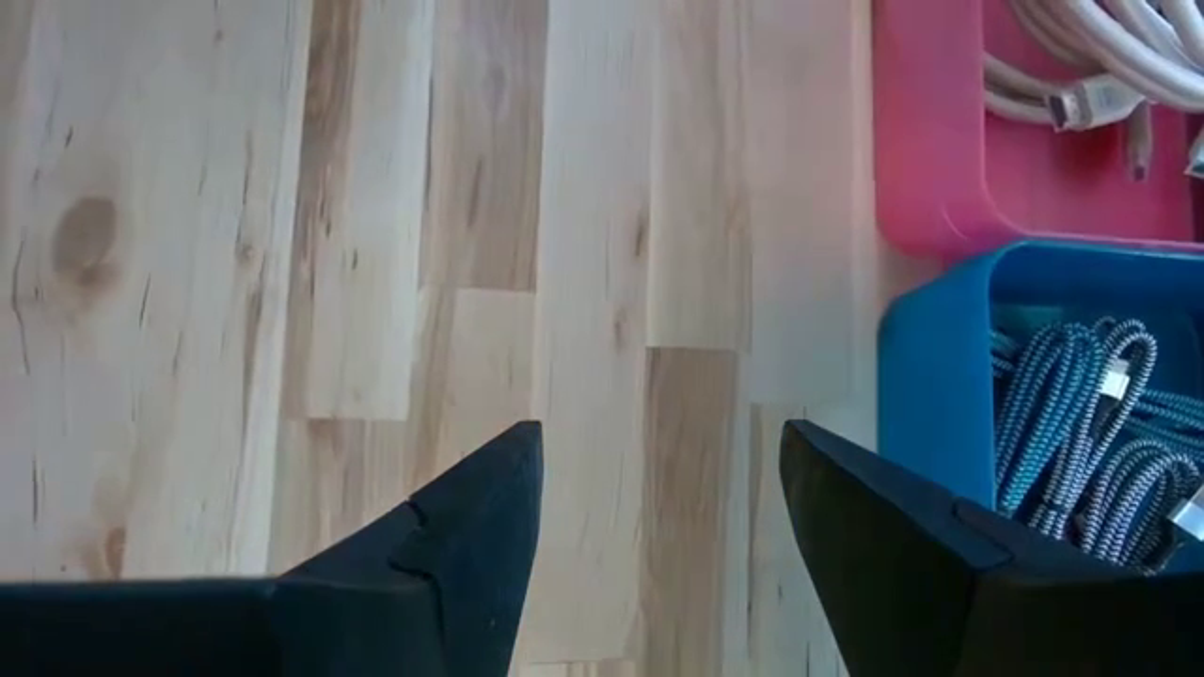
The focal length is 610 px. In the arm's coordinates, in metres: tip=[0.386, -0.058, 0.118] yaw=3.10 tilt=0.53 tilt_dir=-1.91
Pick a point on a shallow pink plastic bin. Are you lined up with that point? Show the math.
Shallow pink plastic bin: pixel (981, 177)
Going straight down, the gripper lands at: (587, 433)
Error right in the picture ≈ 0.123 m
Error up in the picture ≈ 0.084 m
Picture right, in the arm's axes = (cos(yaw), sin(yaw)) = (cos(3.10), sin(3.10)) = (-0.999, 0.042)
Picture up, in the arm's axes = (-sin(yaw), cos(yaw)) = (-0.042, -0.999)
Move = error right · picture right + error up · picture up = 0.123 · (-0.999, 0.042) + 0.084 · (-0.042, -0.999) = (-0.126, -0.079) m
New position = tip + move = (0.386, -0.058) + (-0.126, -0.079) = (0.260, -0.137) m
Length of the move = √((-0.126)² + (-0.079)²) = 0.149 m
Lined up (within 0.02 m)? 0.149 ≥ 0.02, so no
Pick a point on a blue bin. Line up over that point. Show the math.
Blue bin: pixel (1029, 281)
Going straight down, the gripper lands at: (587, 433)
Error right in the picture ≈ 0.167 m
Error up in the picture ≈ 0.058 m
Picture right, in the arm's axes = (cos(yaw), sin(yaw)) = (cos(3.10), sin(3.10)) = (-0.999, 0.042)
Picture up, in the arm's axes = (-sin(yaw), cos(yaw)) = (-0.042, -0.999)
Move = error right · picture right + error up · picture up = 0.167 · (-0.999, 0.042) + 0.058 · (-0.042, -0.999) = (-0.169, -0.051) m
New position = tip + move = (0.386, -0.058) + (-0.169, -0.051) = (0.217, -0.109) m
Length of the move = √((-0.169)² + (-0.051)²) = 0.177 m
Lined up before the move (within 0.02 m)? 0.177 ≥ 0.02, so no
